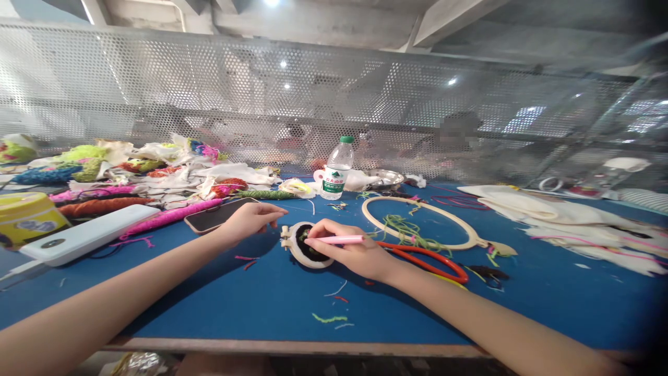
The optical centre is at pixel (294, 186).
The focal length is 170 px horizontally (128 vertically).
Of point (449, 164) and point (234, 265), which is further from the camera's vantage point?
point (449, 164)

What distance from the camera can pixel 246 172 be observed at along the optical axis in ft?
1.820

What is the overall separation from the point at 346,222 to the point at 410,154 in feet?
4.079

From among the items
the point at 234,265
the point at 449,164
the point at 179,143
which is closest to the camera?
the point at 234,265

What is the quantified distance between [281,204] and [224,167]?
261 millimetres

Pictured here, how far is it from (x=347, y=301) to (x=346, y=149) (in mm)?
374

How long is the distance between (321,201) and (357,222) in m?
0.119

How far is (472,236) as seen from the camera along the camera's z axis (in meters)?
0.352

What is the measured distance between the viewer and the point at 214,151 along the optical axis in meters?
0.579

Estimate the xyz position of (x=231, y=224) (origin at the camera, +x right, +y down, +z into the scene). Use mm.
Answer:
(-87, 70, 231)

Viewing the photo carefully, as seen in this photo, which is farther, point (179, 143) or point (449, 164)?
point (449, 164)

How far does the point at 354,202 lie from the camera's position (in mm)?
473

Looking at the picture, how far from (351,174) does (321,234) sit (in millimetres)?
368

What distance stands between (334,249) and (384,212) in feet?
0.914

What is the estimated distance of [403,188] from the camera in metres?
0.613

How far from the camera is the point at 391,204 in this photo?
0.474 meters

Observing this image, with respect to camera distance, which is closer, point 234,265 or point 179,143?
point 234,265

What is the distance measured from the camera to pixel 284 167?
750 mm

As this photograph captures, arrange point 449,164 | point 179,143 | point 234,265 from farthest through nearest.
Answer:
point 449,164 → point 179,143 → point 234,265

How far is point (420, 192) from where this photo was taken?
592mm

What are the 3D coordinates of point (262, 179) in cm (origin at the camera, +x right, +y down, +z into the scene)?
(-10.0, -3.1, 52.4)

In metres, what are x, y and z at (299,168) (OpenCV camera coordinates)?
(0.025, -0.112, 0.734)

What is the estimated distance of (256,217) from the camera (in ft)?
0.840
